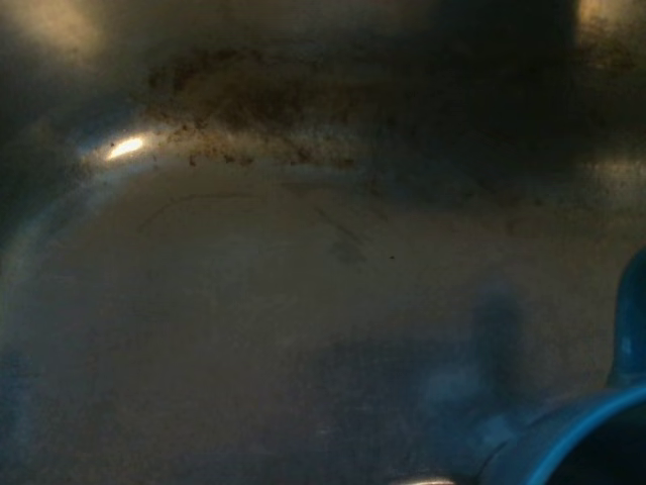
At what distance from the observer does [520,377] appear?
19.4 centimetres

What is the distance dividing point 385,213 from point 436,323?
41 millimetres

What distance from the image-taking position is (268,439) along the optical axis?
0.622 ft

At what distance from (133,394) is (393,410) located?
8.2 centimetres

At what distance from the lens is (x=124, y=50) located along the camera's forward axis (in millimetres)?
184

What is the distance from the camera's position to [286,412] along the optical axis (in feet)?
0.628

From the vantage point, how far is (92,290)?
202 millimetres

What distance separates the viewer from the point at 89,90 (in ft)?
0.619

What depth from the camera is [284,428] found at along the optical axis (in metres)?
0.190

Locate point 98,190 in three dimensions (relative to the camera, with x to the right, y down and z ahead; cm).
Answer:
(-7.9, -1.9, 20.6)

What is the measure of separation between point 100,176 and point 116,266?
0.031m

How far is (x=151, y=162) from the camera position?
209 mm

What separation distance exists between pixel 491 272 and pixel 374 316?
0.042 meters

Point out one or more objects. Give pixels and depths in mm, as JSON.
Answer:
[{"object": "dull steel basin floor", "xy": [304, 302], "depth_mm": 200}]

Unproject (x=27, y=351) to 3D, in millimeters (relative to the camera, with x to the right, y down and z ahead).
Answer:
(-98, 34, 197)
